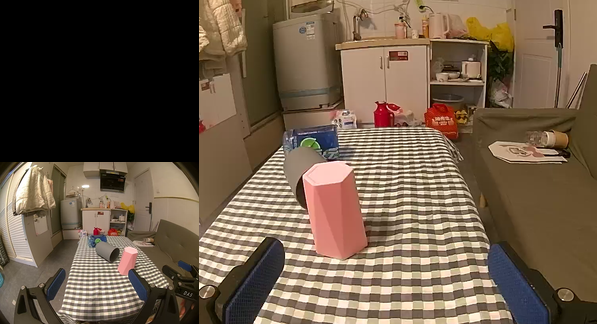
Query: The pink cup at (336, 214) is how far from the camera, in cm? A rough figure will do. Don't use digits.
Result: twenty-three centimetres
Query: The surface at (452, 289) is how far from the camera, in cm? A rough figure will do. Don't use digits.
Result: twenty-one centimetres
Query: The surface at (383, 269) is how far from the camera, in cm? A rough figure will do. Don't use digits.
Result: twenty-four centimetres
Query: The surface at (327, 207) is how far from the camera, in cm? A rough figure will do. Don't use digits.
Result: twenty-three centimetres
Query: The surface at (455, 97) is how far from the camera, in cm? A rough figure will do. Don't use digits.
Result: two hundred eleven centimetres
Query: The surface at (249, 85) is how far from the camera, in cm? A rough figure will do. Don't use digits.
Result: one hundred fifty-four centimetres
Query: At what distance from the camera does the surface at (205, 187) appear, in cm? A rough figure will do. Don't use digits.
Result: one hundred six centimetres
